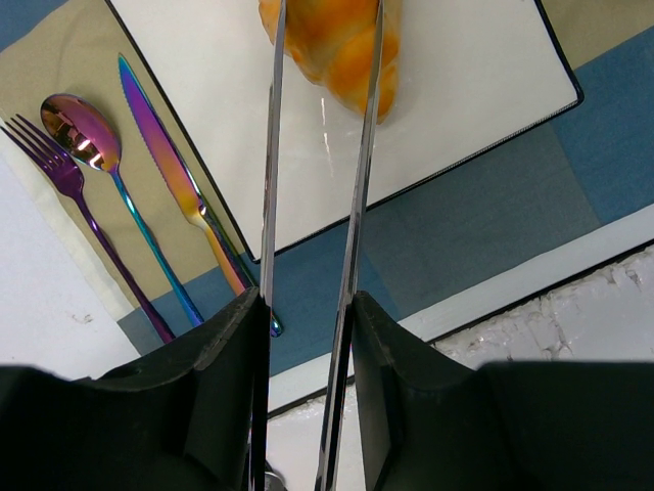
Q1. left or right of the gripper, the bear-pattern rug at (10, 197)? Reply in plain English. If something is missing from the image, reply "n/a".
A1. n/a

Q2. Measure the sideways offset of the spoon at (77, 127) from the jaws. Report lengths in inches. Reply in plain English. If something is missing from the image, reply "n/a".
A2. From here, 6.0 in to the left.

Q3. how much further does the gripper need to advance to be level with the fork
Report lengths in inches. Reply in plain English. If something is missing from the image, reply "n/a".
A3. Roughly 5.4 in.

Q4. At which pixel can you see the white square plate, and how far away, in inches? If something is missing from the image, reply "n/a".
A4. (480, 72), 8.9 in

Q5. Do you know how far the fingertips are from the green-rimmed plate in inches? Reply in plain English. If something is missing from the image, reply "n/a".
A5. n/a

